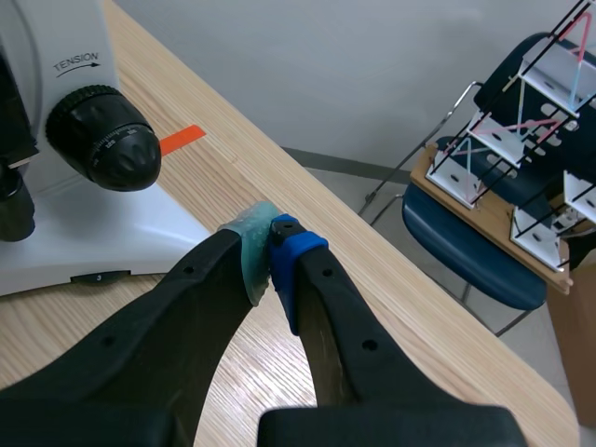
Prompt: From where this photo was taken, how far away is the spot at (x=343, y=164)? (Unit: cm)
Response: 153.1 cm

Prompt: What's the camera's distance to the spot at (x=398, y=335)? (Unit: cm)
Response: 37.6 cm

Prompt: In this image, is the dark blue seat @ (x=475, y=246) over 70 cm away from the camera?
Response: Yep

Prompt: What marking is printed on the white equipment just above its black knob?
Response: It has the word "TENSION" with a curved arrow under it.

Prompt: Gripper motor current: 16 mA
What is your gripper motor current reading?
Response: The gripper motor current is 16 mA.

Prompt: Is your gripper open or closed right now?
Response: Closed, with the fingertips together.

Prompt: Say the depth of the spot at (x=567, y=289). (Unit: cm)
Response: 93.9 cm

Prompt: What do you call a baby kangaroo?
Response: A joey.

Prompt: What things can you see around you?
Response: I can see a wood-grain table, a white device with a black knob, a strip of orange tape, my gripper fingers, and a blue chair holding a wooden board with white parts on it.

